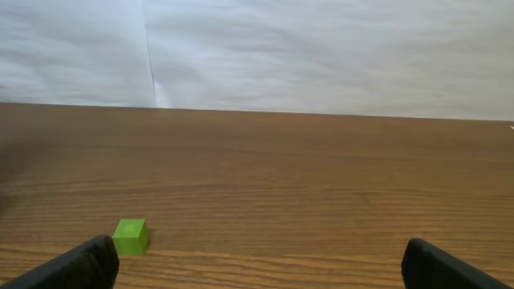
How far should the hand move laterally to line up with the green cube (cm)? The side offset from the fingertips to the green cube works out to 13.2 centimeters to the left.
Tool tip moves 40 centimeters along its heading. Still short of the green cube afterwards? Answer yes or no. No.
